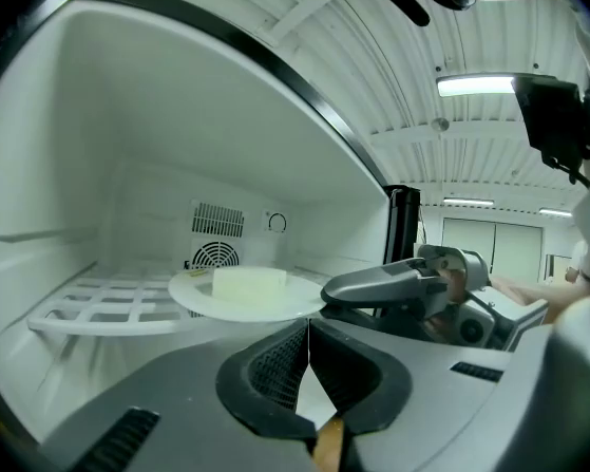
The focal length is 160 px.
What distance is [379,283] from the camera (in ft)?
0.297

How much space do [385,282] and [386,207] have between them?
0.689ft

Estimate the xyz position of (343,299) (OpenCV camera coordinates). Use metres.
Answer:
(0.031, 0.040, 0.093)

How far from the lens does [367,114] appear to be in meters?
2.314

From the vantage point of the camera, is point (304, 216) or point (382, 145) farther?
point (382, 145)

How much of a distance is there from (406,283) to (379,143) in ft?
11.808

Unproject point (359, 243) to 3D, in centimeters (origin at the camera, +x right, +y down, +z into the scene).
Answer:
(12.0, 1.3, 28.1)

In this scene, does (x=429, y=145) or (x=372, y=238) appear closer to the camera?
(x=372, y=238)

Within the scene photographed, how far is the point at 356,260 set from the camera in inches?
11.12

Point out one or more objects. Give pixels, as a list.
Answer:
- pale rectangular block [249, 282]
- white wire shelf [97, 302]
- plate [187, 286]

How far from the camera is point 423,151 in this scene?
106.51 inches

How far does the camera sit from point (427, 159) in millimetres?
2902

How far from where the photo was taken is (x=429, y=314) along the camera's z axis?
88 mm

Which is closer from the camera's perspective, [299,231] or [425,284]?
[425,284]

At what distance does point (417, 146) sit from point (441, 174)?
147.9cm

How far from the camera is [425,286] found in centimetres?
8.6

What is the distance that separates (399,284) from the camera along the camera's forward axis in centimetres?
8.9

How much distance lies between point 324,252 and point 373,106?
10.182 ft
